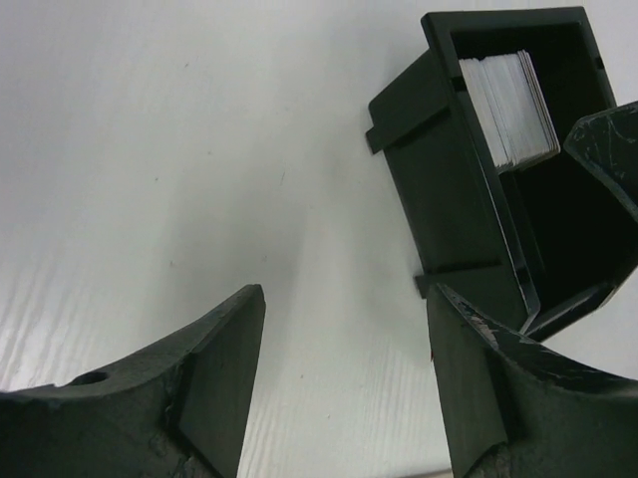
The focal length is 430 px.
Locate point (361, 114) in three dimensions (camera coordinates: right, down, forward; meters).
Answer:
(0.026, -0.074, 0.255)

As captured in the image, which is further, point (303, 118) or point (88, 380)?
point (303, 118)

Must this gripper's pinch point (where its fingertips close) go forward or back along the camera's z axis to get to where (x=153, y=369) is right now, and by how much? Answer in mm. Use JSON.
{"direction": "back", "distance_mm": 68}

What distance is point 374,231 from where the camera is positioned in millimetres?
246

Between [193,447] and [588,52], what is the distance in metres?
0.269

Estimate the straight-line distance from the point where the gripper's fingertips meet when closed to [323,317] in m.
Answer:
0.080

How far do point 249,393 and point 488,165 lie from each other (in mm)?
135

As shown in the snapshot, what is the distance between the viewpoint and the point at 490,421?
0.080m

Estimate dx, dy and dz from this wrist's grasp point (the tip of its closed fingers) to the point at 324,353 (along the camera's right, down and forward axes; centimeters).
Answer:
(-0.6, 4.0, 7.4)

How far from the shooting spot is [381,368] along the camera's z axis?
23.4 cm

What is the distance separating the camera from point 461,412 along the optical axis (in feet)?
0.337

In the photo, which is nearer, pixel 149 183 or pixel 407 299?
pixel 149 183

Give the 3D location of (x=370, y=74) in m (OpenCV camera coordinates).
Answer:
(0.032, -0.101, 0.263)

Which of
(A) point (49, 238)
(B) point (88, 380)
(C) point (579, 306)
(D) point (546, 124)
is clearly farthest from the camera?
(C) point (579, 306)

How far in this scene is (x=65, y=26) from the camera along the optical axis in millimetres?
201

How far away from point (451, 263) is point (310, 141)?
3.99 inches

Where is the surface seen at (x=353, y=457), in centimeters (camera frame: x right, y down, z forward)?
(1.8, 11.3, 22.0)

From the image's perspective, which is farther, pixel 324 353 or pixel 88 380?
pixel 324 353

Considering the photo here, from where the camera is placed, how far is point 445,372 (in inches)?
4.65

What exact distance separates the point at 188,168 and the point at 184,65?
5.3cm

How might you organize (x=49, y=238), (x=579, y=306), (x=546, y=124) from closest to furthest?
(x=49, y=238) < (x=546, y=124) < (x=579, y=306)

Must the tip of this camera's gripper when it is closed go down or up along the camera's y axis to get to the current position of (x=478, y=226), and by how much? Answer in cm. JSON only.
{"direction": "up", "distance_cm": 2.5}

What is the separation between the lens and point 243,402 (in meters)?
0.118

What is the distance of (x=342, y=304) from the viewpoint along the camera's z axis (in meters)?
0.231

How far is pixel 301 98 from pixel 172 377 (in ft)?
0.640

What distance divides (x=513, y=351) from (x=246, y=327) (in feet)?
0.231

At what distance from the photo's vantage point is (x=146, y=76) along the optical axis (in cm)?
21.1
